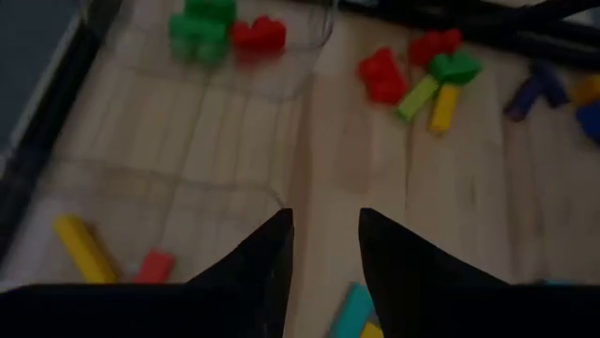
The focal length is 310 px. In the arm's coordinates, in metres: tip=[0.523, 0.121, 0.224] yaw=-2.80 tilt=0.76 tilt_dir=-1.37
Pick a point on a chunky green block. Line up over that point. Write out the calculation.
Chunky green block: at (455, 69)
Where the gripper would land: (285, 273)
Gap right in the image ≈ 0.212 m
Gap up in the image ≈ 0.249 m
Image right, in the arm's axes = (cos(yaw), sin(yaw)) = (cos(-2.80), sin(-2.80)) = (-0.942, -0.335)
Image up, in the arm's axes = (-sin(yaw), cos(yaw)) = (0.335, -0.942)
Move = gap right × image right + gap up × image up = 0.212 × (-0.942, -0.335) + 0.249 × (0.335, -0.942) = (-0.116, -0.306) m
New position = tip + move = (0.523, 0.121) + (-0.116, -0.306) = (0.407, -0.185) m
Distance to move = √((-0.116)² + (-0.306)²) = 0.327 m
Lined up before moving (within 0.02 m)? 0.327 ≥ 0.02, so no
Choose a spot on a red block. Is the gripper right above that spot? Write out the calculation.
Red block: at (159, 261)
Where the gripper would land: (285, 273)
Gap right in the image ≈ -0.118 m
Gap up in the image ≈ 0.007 m
Image right, in the arm's axes = (cos(yaw), sin(yaw)) = (cos(-2.80), sin(-2.80)) = (-0.942, -0.335)
Image up, in the arm's axes = (-sin(yaw), cos(yaw)) = (0.335, -0.942)
Move = gap right × image right + gap up × image up = -0.118 × (-0.942, -0.335) + 0.007 × (0.335, -0.942) = (0.114, 0.033) m
New position = tip + move = (0.523, 0.121) + (0.114, 0.033) = (0.637, 0.154) m
Distance to move = √(0.114² + 0.033²) = 0.119 m
Lined up (within 0.02 m)? 0.119 ≥ 0.02, so no
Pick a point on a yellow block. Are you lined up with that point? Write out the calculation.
Yellow block: at (84, 250)
Where the gripper would land: (285, 273)
Gap right in the image ≈ -0.180 m
Gap up in the image ≈ 0.014 m
Image right, in the arm's axes = (cos(yaw), sin(yaw)) = (cos(-2.80), sin(-2.80)) = (-0.942, -0.335)
Image up, in the arm's axes = (-sin(yaw), cos(yaw)) = (0.335, -0.942)
Move = gap right × image right + gap up × image up = -0.180 × (-0.942, -0.335) + 0.014 × (0.335, -0.942) = (0.174, 0.047) m
New position = tip + move = (0.523, 0.121) + (0.174, 0.047) = (0.697, 0.168) m
Distance to move = √(0.174² + 0.047²) = 0.180 m
Lined up (within 0.02 m)? 0.180 ≥ 0.02, so no
